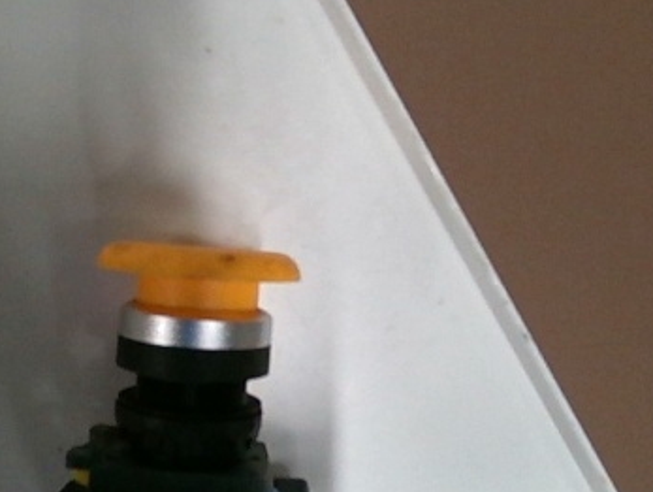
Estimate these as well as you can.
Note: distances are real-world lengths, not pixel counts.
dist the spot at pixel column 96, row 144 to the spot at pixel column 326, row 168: 5.4cm
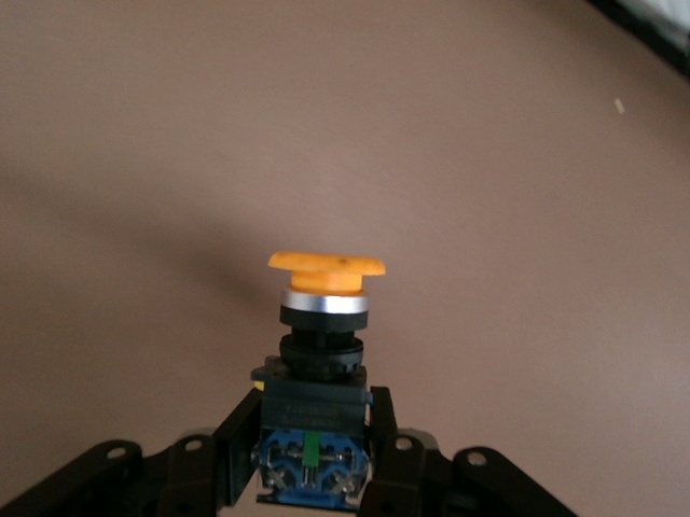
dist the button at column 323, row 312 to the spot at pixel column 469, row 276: 27.8cm
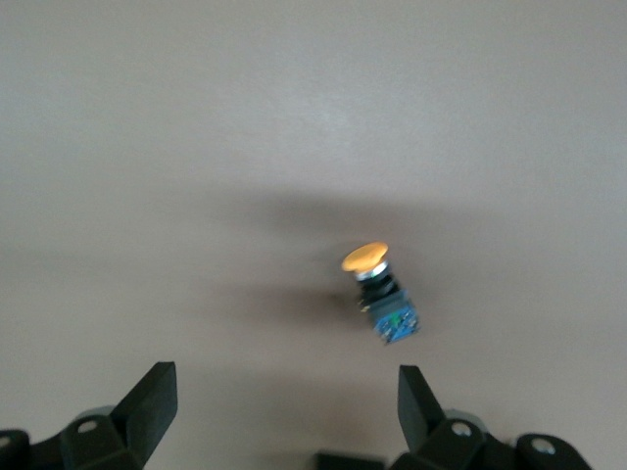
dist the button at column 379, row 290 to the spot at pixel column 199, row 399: 21.1cm
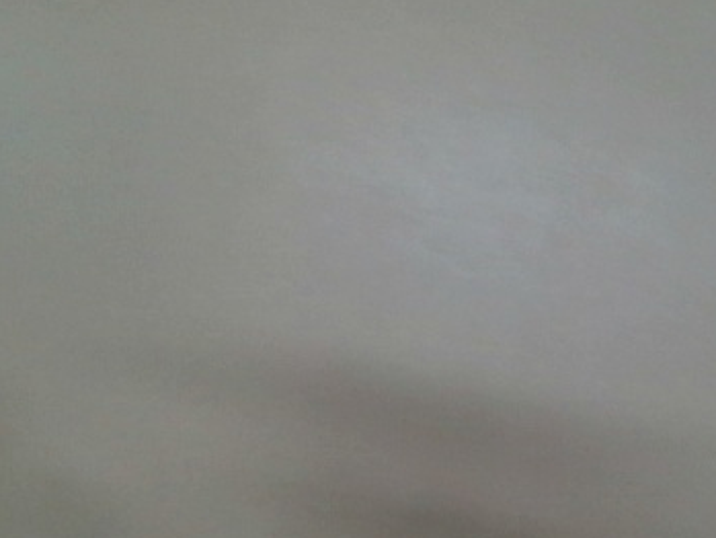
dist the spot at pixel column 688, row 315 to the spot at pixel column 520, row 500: 16.2cm
